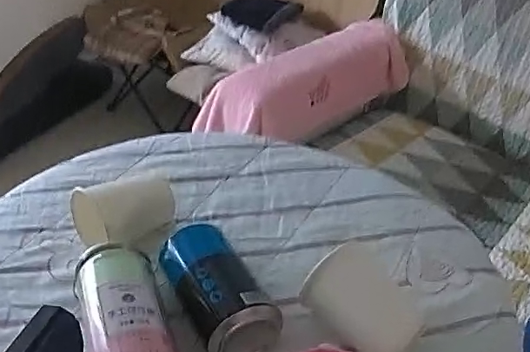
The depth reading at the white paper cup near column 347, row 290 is 41 centimetres.
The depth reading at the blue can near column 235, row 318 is 38 centimetres.
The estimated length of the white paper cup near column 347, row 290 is 10 centimetres.
